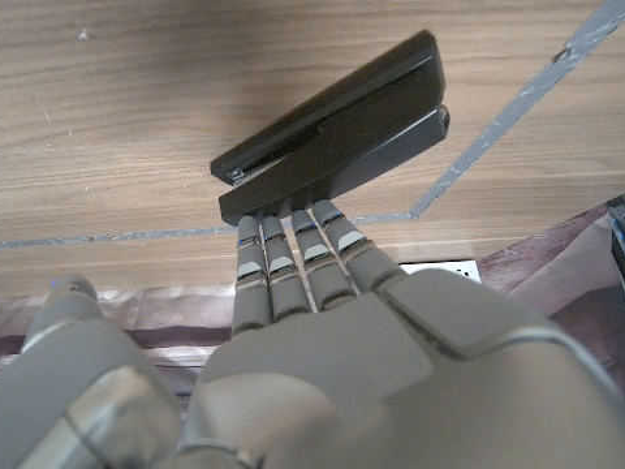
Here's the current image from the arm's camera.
does the camera sit more than 400mm from the stapler @ (332, 130)
Return a boolean.
false
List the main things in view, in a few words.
Stapler, robot hand, wooden surface, grey tape, fabric
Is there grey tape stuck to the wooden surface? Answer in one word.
Yes
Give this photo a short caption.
Robot hand touching a black stapler
does the camera sit more than 200mm from the spot at (177, 73)
Return a boolean.
false
Depth-wise, the spot at (67, 246) or the spot at (287, 57): which comes first? Reply in plain English.
The spot at (287, 57), I think.
